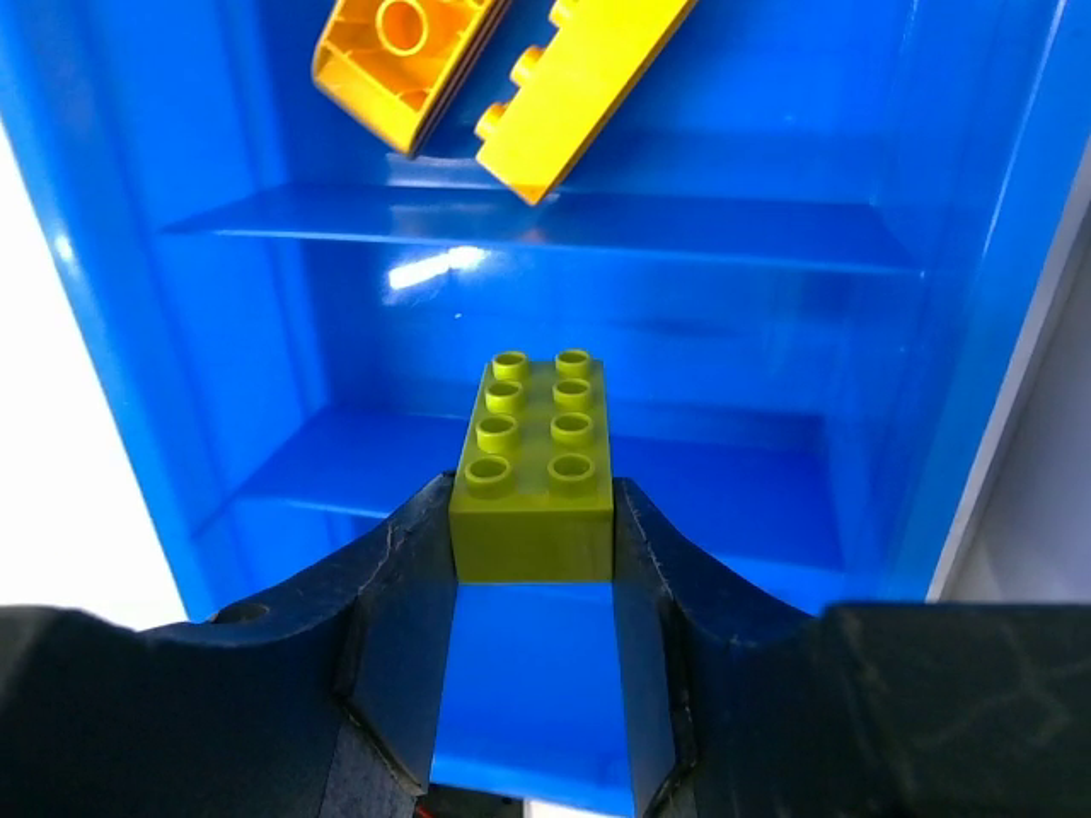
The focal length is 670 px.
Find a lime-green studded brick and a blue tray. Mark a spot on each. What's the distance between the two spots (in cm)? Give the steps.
Lime-green studded brick: pixel (534, 454), depth ≈ 14.3 cm
Blue tray: pixel (103, 256), depth ≈ 15.0 cm
Difference in the image plane ≈ 10.7 cm
Depth difference = 15.0 - 14.3 = 0.7 cm
Straight-line distance = √(difference in the image plane² + depth difference²) = √(10.7² + 0.7²) = 10.7 cm
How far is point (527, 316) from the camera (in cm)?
22.0
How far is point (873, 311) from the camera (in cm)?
17.1
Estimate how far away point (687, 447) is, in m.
0.227
